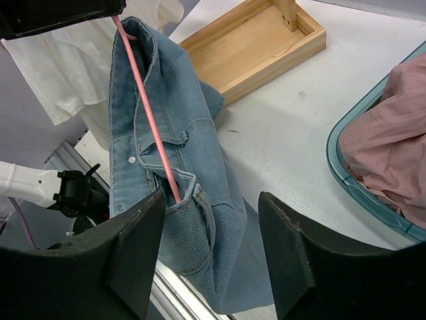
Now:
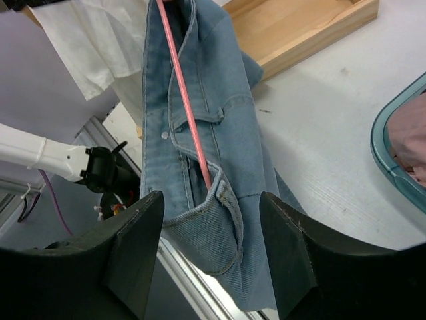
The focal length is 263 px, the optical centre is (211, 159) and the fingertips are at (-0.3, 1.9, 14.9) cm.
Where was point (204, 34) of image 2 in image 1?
[165, 69]
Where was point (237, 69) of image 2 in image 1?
[197, 97]
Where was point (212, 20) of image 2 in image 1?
[172, 56]
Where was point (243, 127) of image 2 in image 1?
[206, 145]
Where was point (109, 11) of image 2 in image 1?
[79, 46]
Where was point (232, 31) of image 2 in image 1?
[190, 65]
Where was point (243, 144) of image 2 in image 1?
[206, 160]
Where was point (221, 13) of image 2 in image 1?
[179, 50]
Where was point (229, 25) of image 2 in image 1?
[187, 60]
